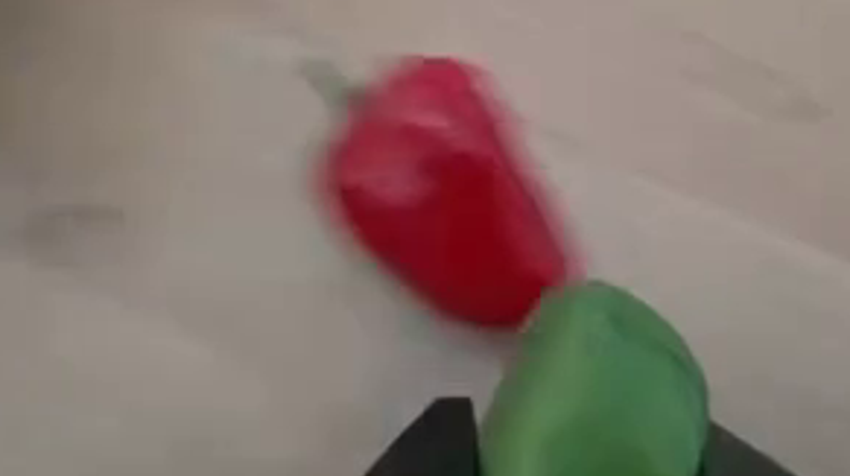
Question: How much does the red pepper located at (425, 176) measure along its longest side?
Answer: That's around 3.6cm.

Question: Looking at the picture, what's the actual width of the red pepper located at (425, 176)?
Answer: It's about 2.3cm across.

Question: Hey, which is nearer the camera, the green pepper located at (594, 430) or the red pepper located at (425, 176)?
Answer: The green pepper.

